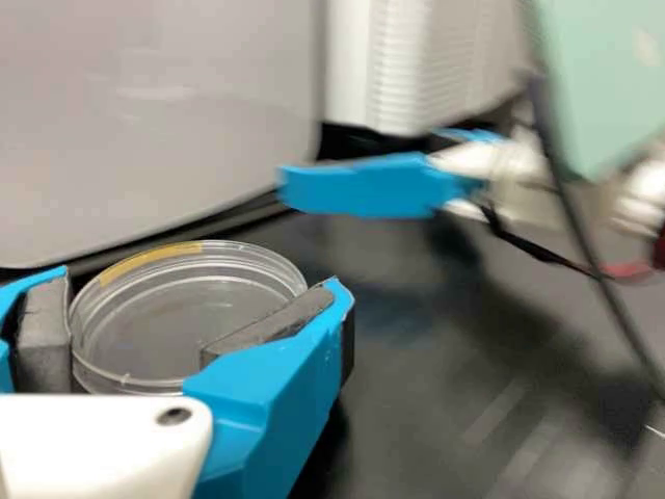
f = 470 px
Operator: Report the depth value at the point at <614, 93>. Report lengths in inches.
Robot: 6
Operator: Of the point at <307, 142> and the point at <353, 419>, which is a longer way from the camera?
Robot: point at <307, 142>
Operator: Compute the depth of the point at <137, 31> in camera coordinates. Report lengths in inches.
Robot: 10
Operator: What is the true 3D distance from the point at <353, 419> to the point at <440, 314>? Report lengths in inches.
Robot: 3
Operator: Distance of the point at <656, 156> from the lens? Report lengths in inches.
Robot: 8
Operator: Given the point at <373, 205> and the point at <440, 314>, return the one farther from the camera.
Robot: point at <373, 205>
